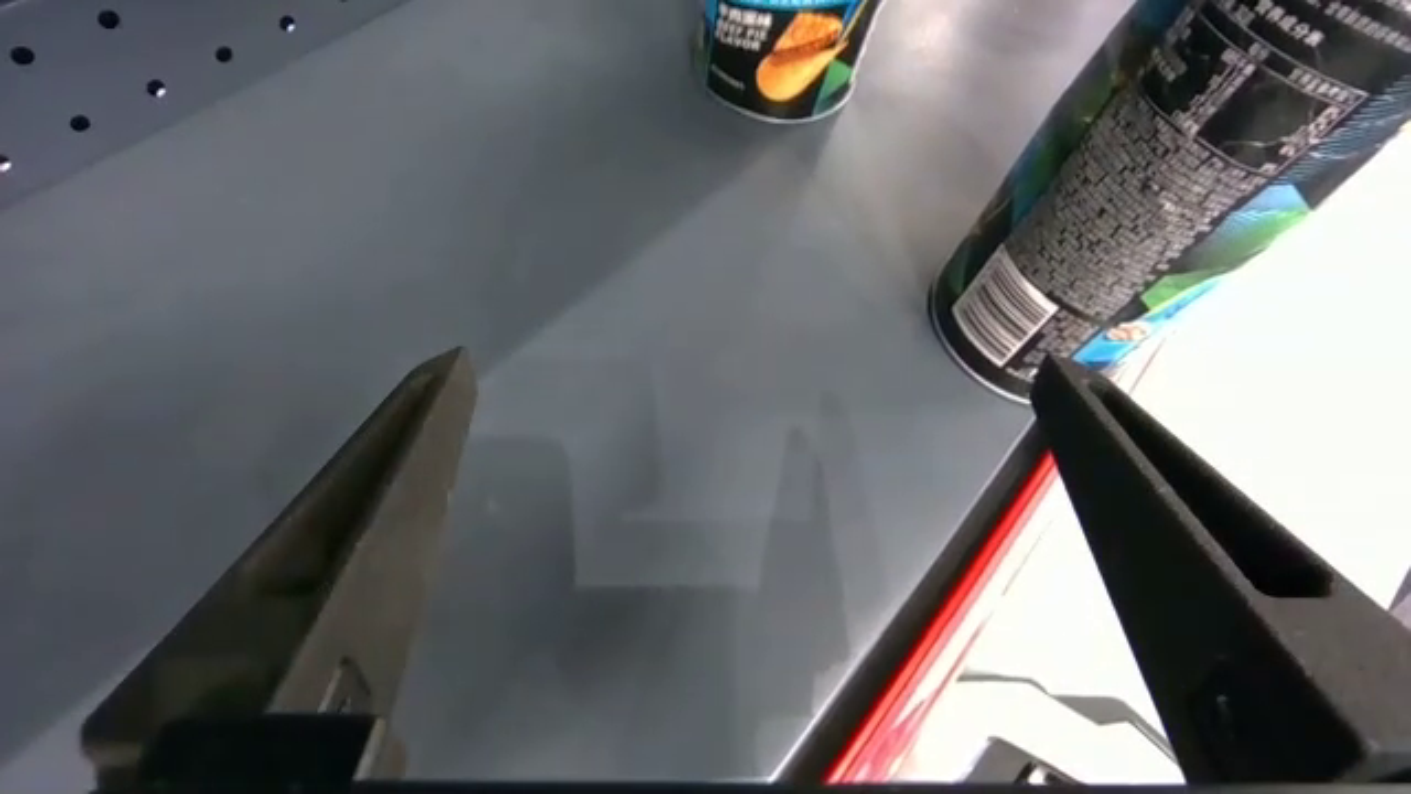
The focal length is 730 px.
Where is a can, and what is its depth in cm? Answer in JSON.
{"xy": [1237, 100], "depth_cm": 14.0}
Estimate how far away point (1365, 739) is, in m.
0.064
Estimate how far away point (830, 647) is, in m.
0.190
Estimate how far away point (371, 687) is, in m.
0.087
